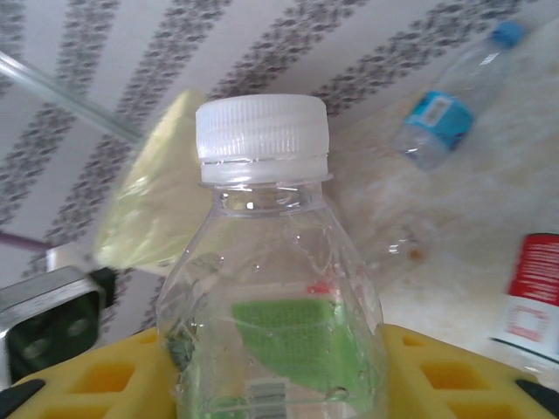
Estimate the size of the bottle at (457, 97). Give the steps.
True size ≈ 20.1 cm
Edges: (411, 159), (514, 22)
Size in the image = sqrt((514 - 411)^2 + (159 - 22)^2) = 171 px
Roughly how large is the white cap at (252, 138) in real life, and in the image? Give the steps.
True size ≈ 3.6 cm
Edges: (196, 140), (328, 137)
Size in the image = sqrt((328 - 196)^2 + (140 - 137)^2) = 132 px
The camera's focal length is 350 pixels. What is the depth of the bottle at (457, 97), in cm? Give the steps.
Depth = focal length * true size / size in the image = 350 * 20.1 / 171 = 41.1 cm
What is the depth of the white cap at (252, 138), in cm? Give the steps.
Depth = focal length * true size / size in the image = 350 * 3.6 / 132 = 9.5 cm
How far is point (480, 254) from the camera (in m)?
0.358
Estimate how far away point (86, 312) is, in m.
0.171
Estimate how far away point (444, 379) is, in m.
0.071
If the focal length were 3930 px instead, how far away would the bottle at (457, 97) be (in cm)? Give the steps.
Depth = focal length * true size / size in the image = 3930 * 20.1 / 171 = 461.9 cm
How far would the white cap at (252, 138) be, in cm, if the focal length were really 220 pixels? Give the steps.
Depth = focal length * true size / size in the image = 220 * 3.6 / 132 = 6.0 cm
